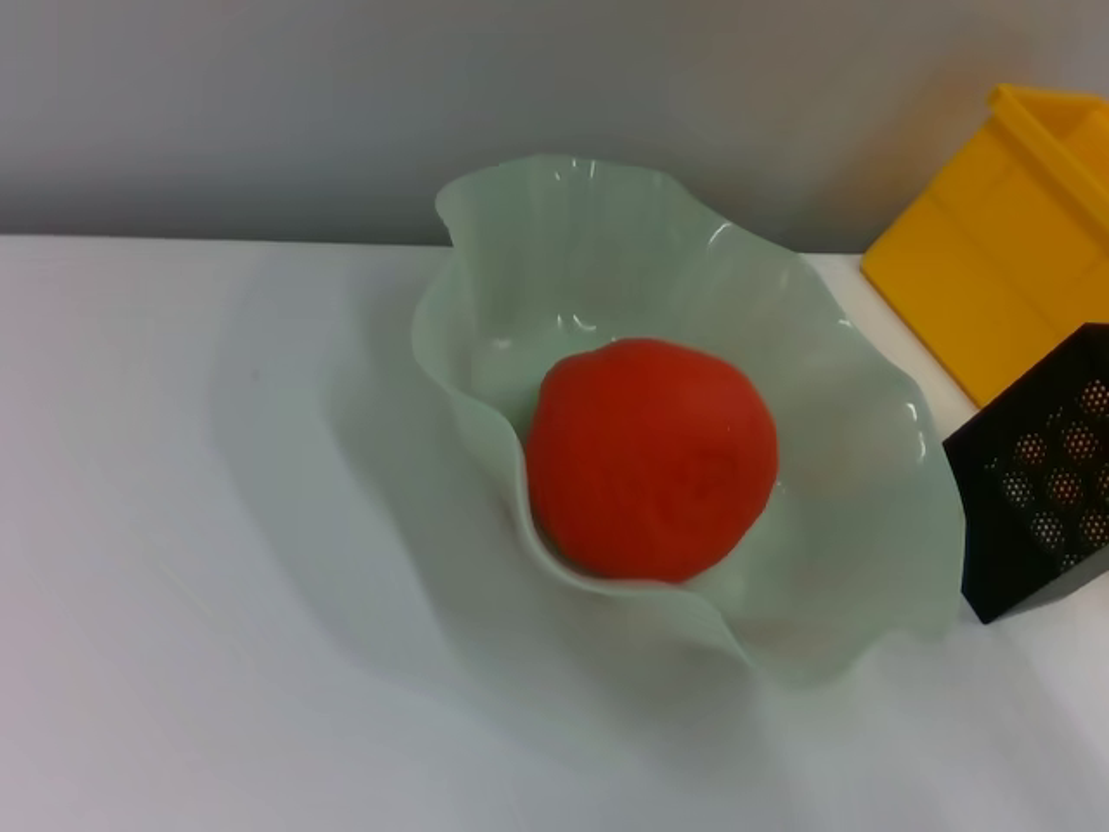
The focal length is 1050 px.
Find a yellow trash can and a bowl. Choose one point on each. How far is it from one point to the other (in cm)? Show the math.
Yellow trash can: at (992, 264), depth ≈ 53.5 cm
Bowl: at (579, 252), depth ≈ 41.1 cm
Offset across the image ≈ 21.1 cm
Depth offset = 53.5 - 41.1 = 12.4 cm
Total distance = sqrt(offset across the image^2 + depth offset^2) = sqrt(21.1^2 + 12.4^2) = 24.5 cm
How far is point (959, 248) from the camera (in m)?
0.55
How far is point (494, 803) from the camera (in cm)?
28.4
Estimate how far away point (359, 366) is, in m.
0.36
